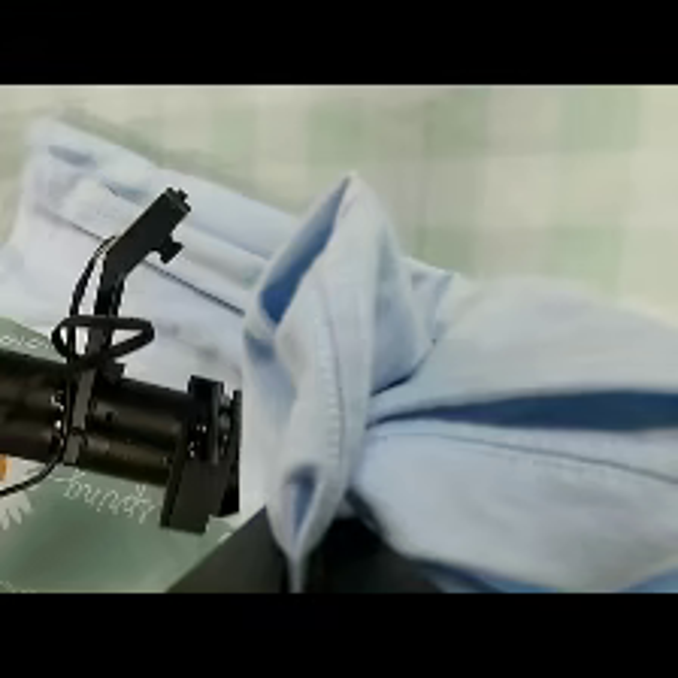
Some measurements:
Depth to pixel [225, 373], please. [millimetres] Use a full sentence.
Pixel [225, 373] appears at a camera distance of 507 millimetres.
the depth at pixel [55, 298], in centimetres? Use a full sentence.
Looking through the camera, pixel [55, 298] is about 58.6 centimetres away.
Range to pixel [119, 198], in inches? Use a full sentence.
In this image, the depth of pixel [119, 198] is roughly 21.5 inches.
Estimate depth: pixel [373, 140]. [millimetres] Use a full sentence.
Pixel [373, 140] sits 442 millimetres from the camera.
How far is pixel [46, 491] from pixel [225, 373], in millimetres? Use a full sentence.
The real-world distance between pixel [46, 491] and pixel [225, 373] is approximately 213 millimetres.
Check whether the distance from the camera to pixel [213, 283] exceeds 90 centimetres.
No
